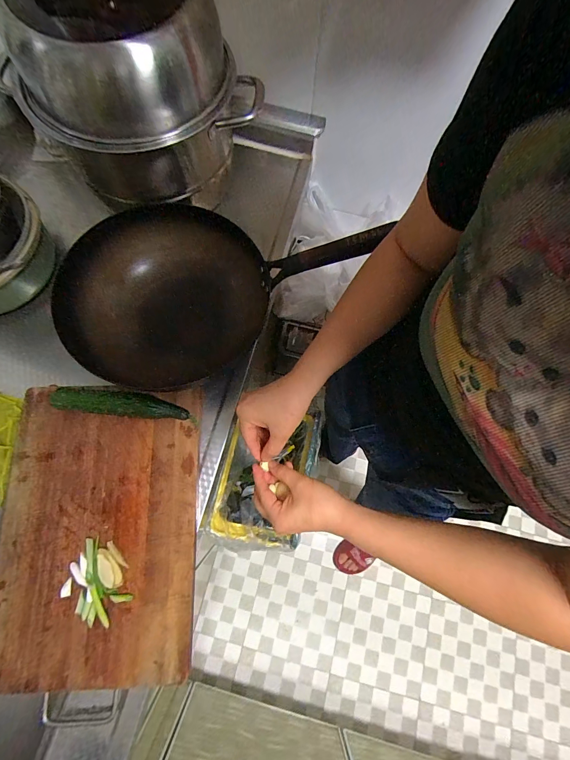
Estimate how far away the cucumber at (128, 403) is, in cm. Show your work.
Opposite edges: (49, 396), (188, 411)
Physical span ≈ 20.5 cm
Span in pixels = √((188 − 49)² + (411 − 396)²) = 140 px
Focal length ≈ 320 px
Distance = focal length × physical span ÷ span in pixels = 320 × 20.5 ÷ 140 = 46.9 cm
